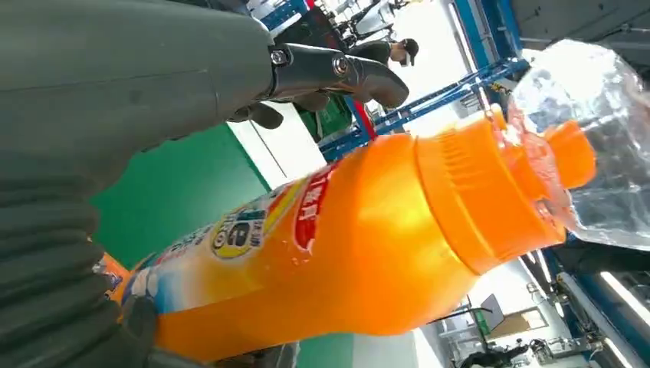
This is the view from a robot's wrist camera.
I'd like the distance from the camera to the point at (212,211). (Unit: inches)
24.1
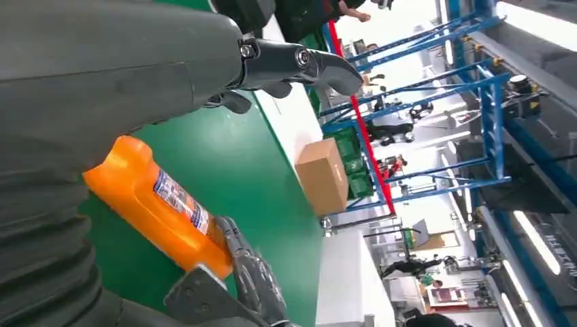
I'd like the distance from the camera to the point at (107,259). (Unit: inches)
12.8
